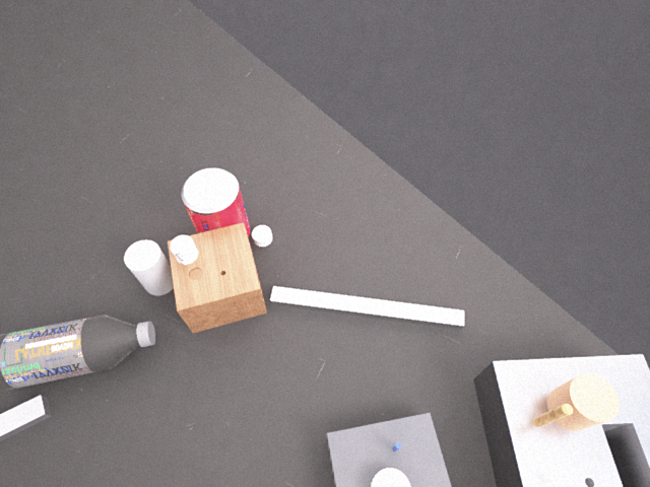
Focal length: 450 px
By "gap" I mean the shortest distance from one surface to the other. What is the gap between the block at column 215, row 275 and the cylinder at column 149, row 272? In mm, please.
Around 10 millimetres
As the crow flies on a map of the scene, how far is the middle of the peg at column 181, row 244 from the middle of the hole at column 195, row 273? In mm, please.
Around 31 millimetres
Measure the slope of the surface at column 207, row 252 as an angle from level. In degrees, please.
Around 0°
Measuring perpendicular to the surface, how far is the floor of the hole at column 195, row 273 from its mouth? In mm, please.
Around 3 millimetres
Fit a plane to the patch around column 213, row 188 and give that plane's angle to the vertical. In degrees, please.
Around 90°
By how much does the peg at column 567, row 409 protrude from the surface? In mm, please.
Around 68 millimetres
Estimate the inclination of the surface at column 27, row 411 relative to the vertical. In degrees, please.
Around 90°
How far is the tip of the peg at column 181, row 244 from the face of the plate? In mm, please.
Around 24 millimetres
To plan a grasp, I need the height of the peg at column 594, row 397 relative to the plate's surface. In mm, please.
Around 52 millimetres
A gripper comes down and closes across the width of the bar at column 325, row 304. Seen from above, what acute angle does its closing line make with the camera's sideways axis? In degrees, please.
Around 82°
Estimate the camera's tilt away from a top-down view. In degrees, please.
Around 31°
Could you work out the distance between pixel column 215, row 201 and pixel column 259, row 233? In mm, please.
Around 105 millimetres
